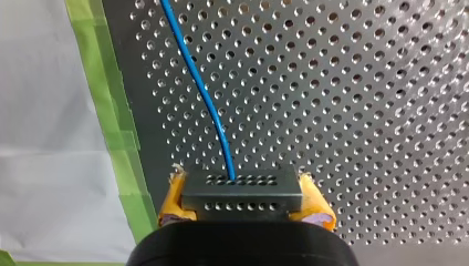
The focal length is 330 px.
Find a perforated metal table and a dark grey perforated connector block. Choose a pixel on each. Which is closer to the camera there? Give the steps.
Perforated metal table: pixel (358, 111), depth ≈ 34.1 cm
Dark grey perforated connector block: pixel (243, 188), depth ≈ 11.7 cm
Compare the depths: 11.7 < 34.1
Closer: dark grey perforated connector block
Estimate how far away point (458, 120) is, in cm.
32.9
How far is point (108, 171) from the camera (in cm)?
42.7
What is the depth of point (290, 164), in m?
0.381
